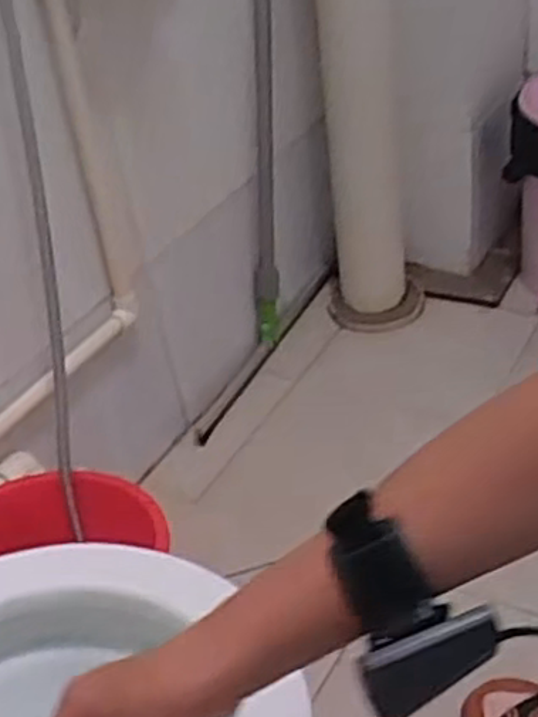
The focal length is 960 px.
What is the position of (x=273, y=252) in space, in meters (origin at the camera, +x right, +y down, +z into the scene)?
(0.007, -0.165, 1.550)

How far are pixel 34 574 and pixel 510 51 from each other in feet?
4.200

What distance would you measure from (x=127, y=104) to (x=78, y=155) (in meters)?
0.093

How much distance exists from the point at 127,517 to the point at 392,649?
67.8 centimetres

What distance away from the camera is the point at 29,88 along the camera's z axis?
3.630ft

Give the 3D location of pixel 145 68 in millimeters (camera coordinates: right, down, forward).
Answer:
(-151, -353, 1243)

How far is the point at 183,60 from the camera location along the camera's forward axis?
1.291 metres

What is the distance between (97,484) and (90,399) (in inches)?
12.38

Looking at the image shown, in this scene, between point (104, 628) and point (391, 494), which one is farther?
point (104, 628)

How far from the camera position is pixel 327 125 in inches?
64.75

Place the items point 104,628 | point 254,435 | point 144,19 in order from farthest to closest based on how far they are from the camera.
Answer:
point 254,435 > point 144,19 > point 104,628

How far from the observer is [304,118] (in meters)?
1.564

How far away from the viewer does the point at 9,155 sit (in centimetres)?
109.2

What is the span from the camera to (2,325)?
42.94 inches

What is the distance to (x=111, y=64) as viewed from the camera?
1.187 meters

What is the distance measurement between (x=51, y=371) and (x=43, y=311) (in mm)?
70

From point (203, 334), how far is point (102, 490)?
0.448 metres

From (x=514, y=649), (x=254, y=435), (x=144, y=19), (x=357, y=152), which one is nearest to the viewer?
(x=514, y=649)

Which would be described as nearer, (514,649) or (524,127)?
(514,649)

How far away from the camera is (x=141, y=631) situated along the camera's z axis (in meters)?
0.694

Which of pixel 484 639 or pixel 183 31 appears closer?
pixel 484 639

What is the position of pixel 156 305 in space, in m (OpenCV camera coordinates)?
(-0.158, -0.072, 1.383)

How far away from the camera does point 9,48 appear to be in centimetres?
105.7
